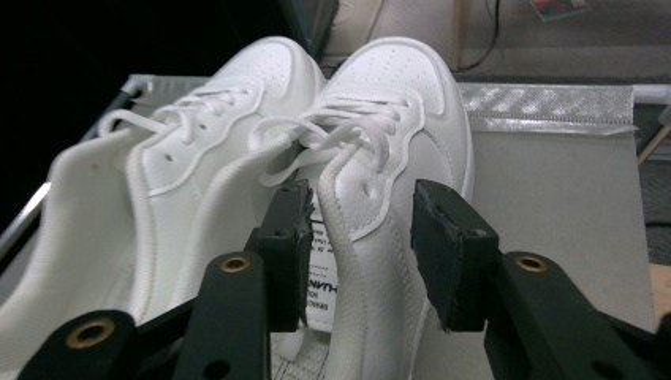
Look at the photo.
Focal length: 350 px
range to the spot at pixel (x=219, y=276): 0.066 meters.
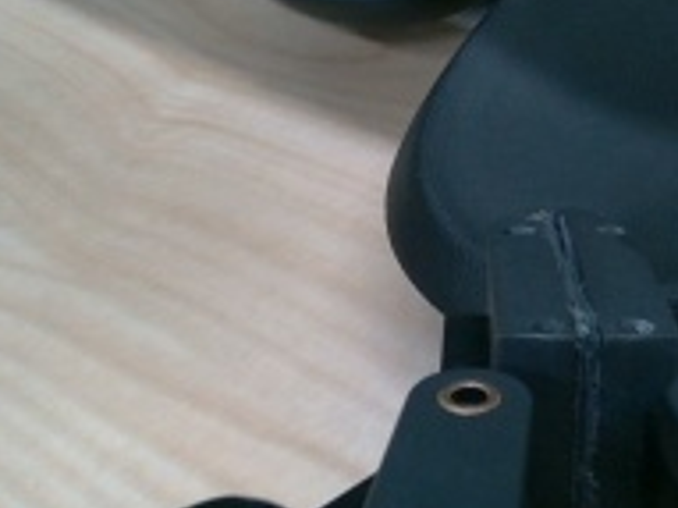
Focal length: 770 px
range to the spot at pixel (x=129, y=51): 0.249 meters.
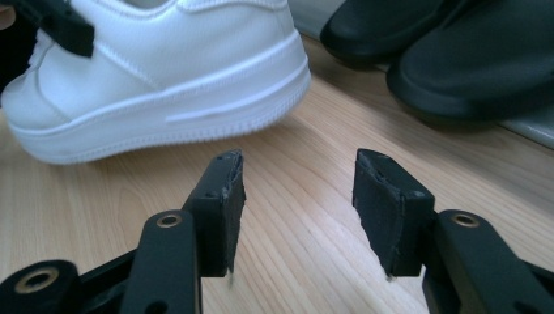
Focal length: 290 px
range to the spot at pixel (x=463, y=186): 0.169 meters.
